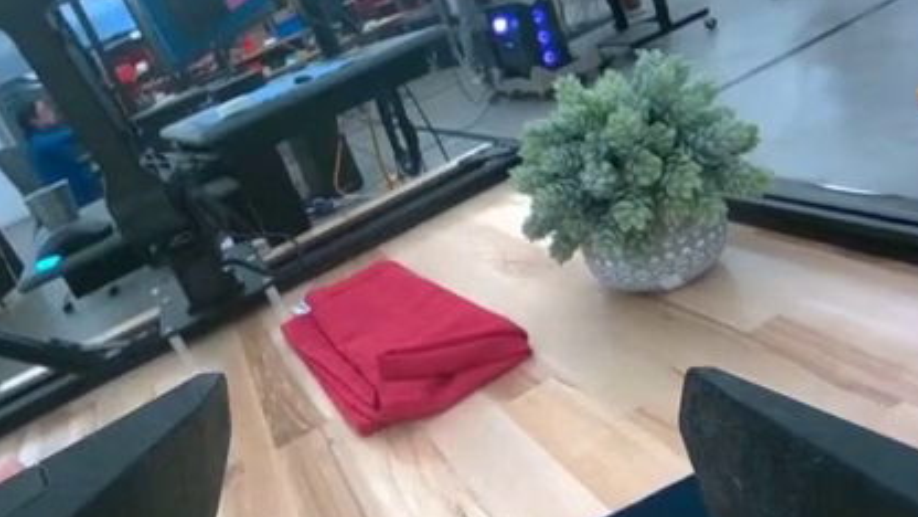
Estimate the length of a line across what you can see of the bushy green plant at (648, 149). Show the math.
True size ≈ 12.8 cm
Opposite edges: (525, 191), (738, 120)
Apparent size = √((738 − 525)² + (191 − 120)²) = 225 px
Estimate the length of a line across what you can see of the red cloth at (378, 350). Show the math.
True size ≈ 12.3 cm
Opposite edges: (322, 385), (461, 299)
Apparent size = √((461 − 322)² + (385 − 299)²) = 163 px
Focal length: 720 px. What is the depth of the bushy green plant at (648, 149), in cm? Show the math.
Depth = focal length × true size / apparent size = 720 × 12.8 / 225 = 41.0 cm
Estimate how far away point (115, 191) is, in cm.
67.2
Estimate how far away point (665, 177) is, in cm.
40.2
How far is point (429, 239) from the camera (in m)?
0.736
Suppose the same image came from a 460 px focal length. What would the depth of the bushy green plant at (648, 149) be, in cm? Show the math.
Depth = focal length × true size / apparent size = 460 × 12.8 / 225 = 26.2 cm
